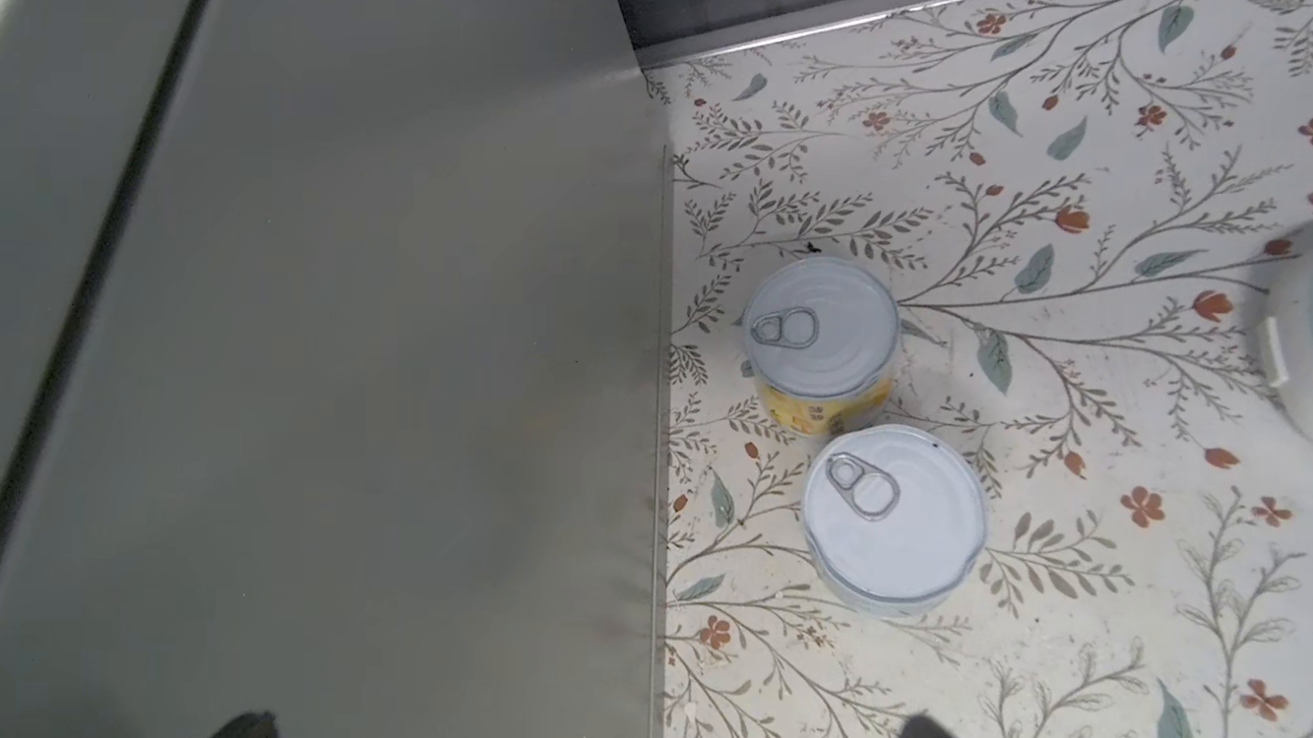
**Planning a pinch grasp: is the pale can near (895, 517) narrower than the 1.3 inches finger gap?
A) Yes
B) No**
B

**How far is the pale can near (895, 517) away from the yellow can near (821, 338)?
A) 1 inch
B) 2 inches
C) 3 inches**
C

